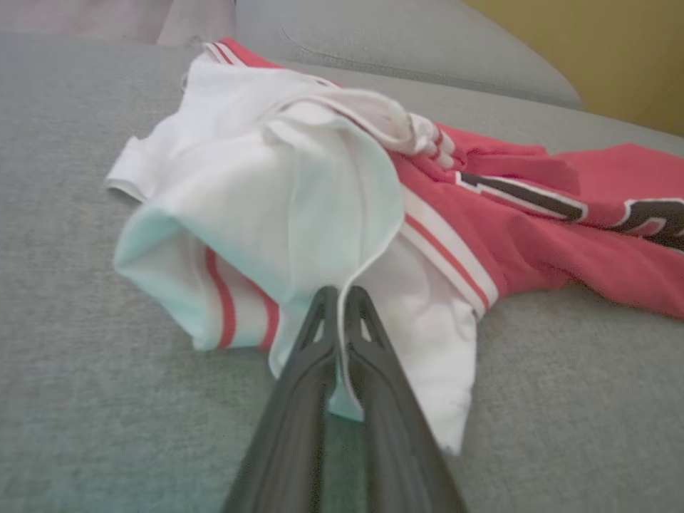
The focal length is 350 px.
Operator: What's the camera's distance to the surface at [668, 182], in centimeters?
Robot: 20.6 centimeters.
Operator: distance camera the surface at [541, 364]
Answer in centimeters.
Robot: 12.3 centimeters.
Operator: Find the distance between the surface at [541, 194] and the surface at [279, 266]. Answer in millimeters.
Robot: 109 millimeters.
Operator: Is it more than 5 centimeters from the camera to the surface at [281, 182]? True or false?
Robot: True.
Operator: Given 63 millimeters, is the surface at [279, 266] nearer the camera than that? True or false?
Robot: False.
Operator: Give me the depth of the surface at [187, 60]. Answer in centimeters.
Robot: 23.8 centimeters.
